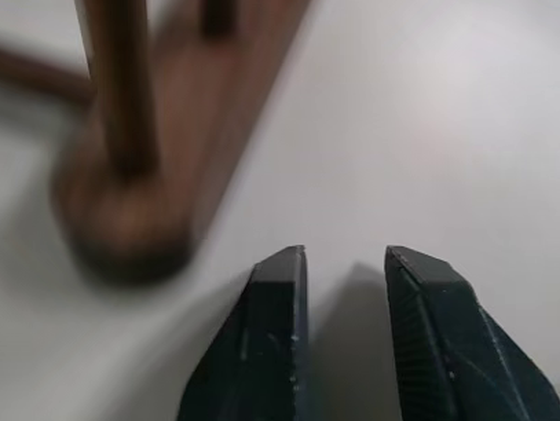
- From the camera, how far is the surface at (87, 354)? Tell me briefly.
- About 3.6 inches from the camera.
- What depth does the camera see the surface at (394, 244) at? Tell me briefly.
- The surface at (394, 244) sits about 4.4 inches away.
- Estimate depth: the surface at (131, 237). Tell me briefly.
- Close to 3.8 inches.
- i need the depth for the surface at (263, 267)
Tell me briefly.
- 3.4 inches from the camera.
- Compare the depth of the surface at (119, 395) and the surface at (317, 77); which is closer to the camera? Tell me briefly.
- The surface at (119, 395) sits closer.
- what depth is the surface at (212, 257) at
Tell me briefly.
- 4.1 inches or so.
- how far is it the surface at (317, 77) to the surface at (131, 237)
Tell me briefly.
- The distance is about 2.6 inches.
